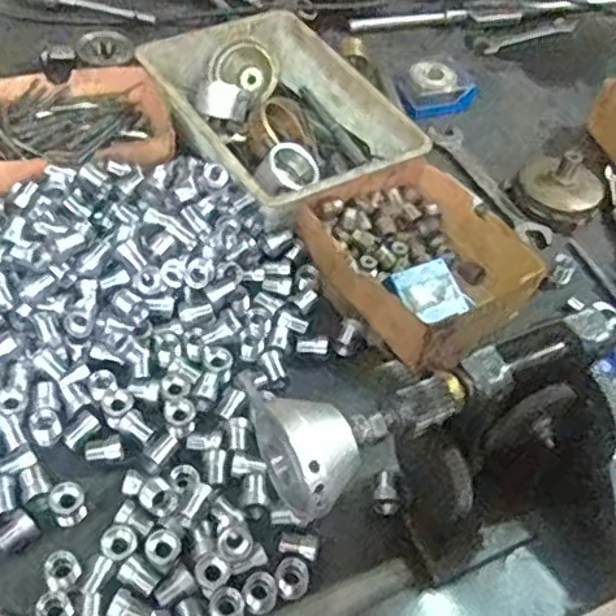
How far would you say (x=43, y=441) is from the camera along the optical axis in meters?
0.481

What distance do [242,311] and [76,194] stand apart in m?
0.170

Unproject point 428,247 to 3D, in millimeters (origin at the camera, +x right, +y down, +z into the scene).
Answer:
(102, -52, 644)

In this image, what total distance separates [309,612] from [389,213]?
0.347m

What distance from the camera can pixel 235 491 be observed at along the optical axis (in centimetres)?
47.1

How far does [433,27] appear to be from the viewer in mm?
914

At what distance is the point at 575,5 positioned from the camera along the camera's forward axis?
38.39 inches

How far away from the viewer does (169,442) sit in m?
0.492

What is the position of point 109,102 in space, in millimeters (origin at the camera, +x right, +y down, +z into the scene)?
(-193, -200, 707)

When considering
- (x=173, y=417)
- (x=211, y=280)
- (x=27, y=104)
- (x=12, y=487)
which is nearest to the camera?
(x=12, y=487)

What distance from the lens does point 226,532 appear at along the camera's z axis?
1.469 feet

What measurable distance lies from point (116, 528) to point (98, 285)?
18.4 cm

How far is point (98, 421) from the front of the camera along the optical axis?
1.605 ft

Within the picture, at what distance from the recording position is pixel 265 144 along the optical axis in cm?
63.4

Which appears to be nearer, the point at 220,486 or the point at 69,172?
the point at 220,486

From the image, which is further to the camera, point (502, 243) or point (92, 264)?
point (502, 243)

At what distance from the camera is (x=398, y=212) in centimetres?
65.8

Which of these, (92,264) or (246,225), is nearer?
(92,264)

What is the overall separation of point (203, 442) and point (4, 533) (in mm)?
133

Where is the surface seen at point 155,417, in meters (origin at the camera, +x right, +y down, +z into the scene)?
(-0.105, 0.075, 0.502)

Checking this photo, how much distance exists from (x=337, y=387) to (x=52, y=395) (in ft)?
0.668

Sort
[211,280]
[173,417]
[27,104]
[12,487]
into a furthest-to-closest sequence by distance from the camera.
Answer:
[27,104] > [211,280] > [173,417] > [12,487]

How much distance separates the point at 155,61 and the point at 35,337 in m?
0.311
